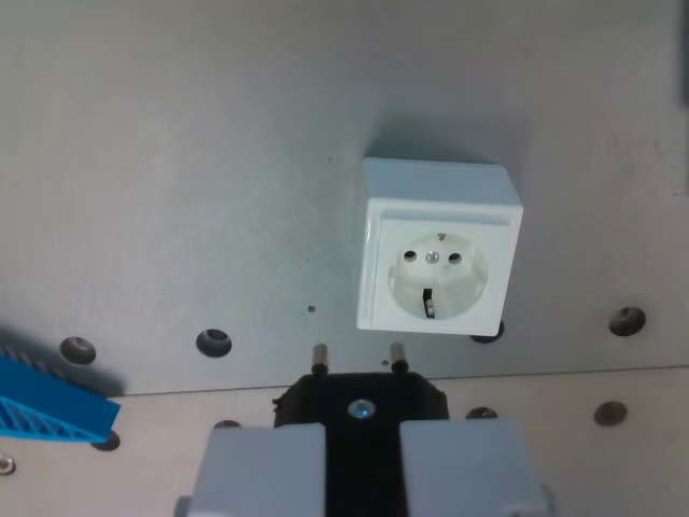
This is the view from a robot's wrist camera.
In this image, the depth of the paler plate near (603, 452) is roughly 38.3 centimeters.
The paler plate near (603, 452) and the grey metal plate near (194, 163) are 27.9 centimeters apart.
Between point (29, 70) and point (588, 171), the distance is 24.4 centimeters.
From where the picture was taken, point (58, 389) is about 33.4 centimeters away.
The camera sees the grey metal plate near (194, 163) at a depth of 29.2 centimeters.
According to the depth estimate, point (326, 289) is 32.5 centimeters from the camera.
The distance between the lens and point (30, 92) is 27.6 centimeters.
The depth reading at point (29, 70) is 27.1 centimeters.
